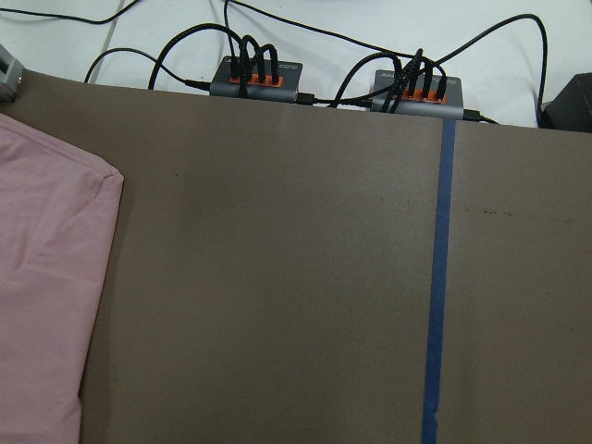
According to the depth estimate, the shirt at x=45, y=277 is 0.33 metres from the camera.
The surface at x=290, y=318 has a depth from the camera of 0.31 metres.
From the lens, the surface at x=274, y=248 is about 0.33 metres away.
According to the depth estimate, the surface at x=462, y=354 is 0.30 metres from the camera.
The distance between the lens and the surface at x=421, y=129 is 0.35 metres.
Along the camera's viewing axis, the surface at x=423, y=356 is 0.30 metres out.
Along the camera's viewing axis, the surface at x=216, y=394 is 0.30 metres out.
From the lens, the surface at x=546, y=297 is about 0.31 metres away.
